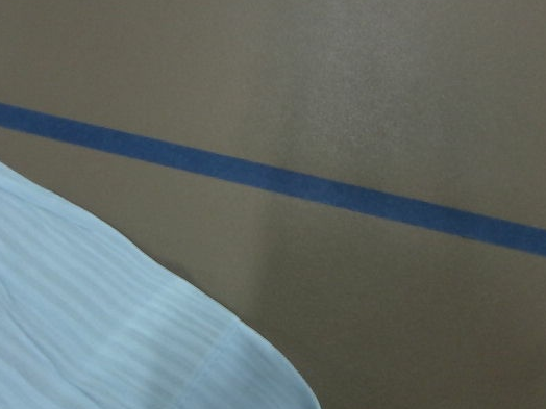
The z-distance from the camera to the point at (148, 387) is 16 cm.
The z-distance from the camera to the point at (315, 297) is 17 cm.
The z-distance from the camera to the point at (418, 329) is 17 cm.
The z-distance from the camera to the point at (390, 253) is 17 cm.
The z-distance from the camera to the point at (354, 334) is 17 cm.
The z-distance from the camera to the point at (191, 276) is 17 cm.
